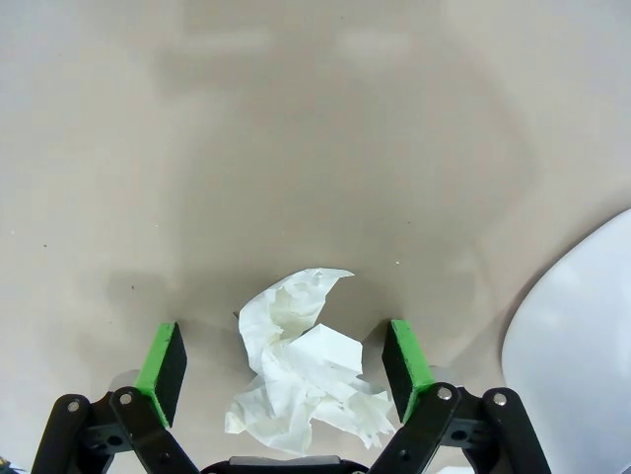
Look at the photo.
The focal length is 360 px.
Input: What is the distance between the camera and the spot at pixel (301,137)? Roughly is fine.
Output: 10 centimeters
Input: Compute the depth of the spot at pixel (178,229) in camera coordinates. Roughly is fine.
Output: 12 centimeters
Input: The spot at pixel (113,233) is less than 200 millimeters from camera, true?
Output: yes
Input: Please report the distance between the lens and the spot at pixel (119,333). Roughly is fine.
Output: 14 centimeters
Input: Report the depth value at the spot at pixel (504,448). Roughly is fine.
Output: 7 centimeters
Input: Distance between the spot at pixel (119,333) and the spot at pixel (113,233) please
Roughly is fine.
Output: 5 centimeters
